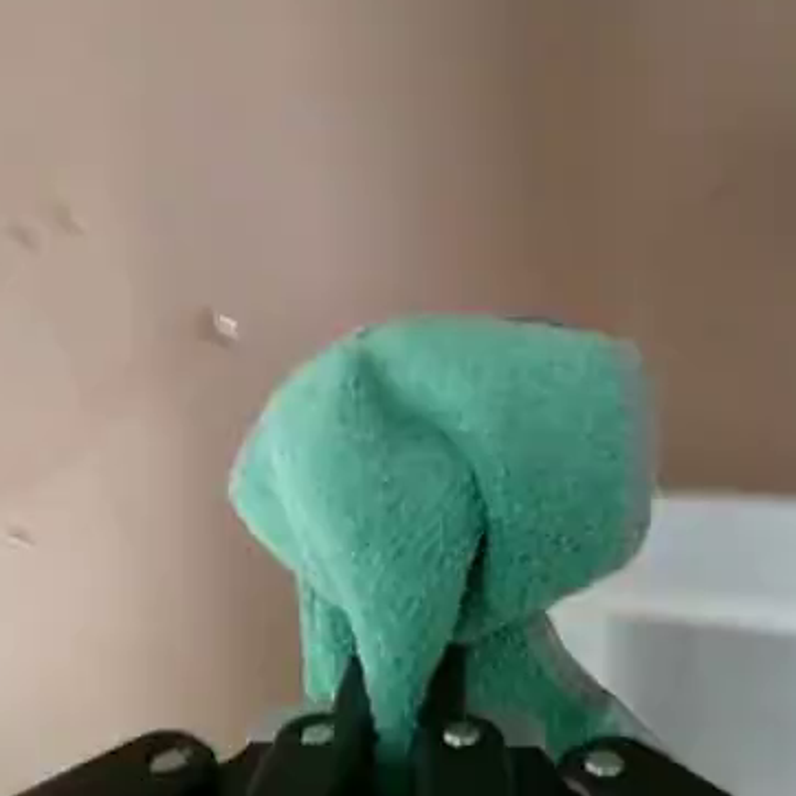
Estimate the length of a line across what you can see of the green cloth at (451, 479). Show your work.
Physical size ~ 6.7 cm
Edge pixels: (403, 322), (524, 717)
Apparent size = sqrt((524 - 403)**2 + (717 - 322)**2) = 413 px
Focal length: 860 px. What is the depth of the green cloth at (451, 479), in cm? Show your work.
Depth = focal length * physical size / apparent size = 860 * 6.7 / 413 = 14.0 cm
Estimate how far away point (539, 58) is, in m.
0.307
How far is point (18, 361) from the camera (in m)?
0.430
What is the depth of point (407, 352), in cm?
13.3
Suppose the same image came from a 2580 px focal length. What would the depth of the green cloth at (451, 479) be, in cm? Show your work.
Depth = focal length * physical size / apparent size = 2580 * 6.7 / 413 = 41.9 cm
